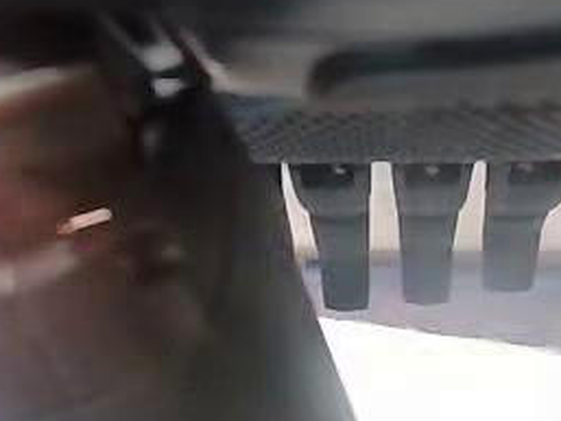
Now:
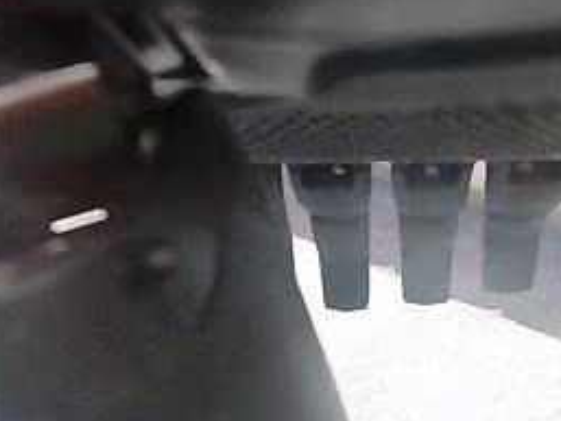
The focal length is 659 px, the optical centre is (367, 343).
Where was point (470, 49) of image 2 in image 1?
on the gripper
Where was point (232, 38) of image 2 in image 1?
on the gripper
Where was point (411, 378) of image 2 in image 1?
out of view
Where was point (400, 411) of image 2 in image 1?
out of view
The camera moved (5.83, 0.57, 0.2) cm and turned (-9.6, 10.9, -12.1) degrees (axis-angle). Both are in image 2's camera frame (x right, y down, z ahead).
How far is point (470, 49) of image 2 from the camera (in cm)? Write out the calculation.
Match in image 1: it moves with the camera, so can't triangulate
Depth ≈ 5.3 cm
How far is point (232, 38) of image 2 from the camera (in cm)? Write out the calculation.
Match in image 1: it moves with the camera, so can't triangulate
Depth ≈ 5.3 cm
